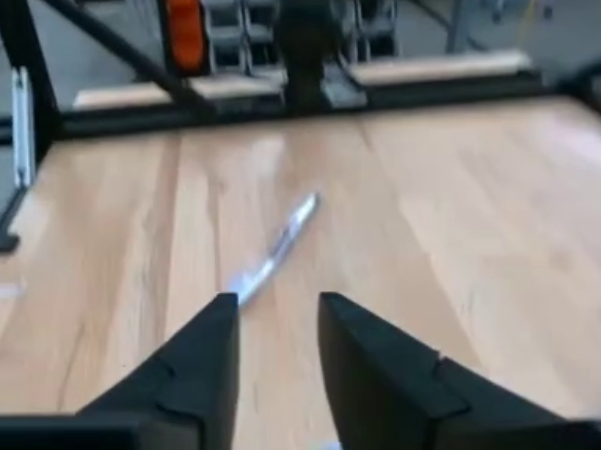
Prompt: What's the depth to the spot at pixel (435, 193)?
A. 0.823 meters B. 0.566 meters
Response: B.

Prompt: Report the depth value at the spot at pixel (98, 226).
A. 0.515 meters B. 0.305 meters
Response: A.

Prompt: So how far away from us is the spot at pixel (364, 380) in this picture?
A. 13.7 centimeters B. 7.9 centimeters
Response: B.

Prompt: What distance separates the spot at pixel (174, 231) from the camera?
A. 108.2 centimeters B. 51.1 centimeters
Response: B.

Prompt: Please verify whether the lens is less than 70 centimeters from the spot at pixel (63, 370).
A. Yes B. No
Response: A.

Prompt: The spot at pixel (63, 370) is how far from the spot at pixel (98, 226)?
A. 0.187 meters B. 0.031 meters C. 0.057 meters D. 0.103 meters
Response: A.

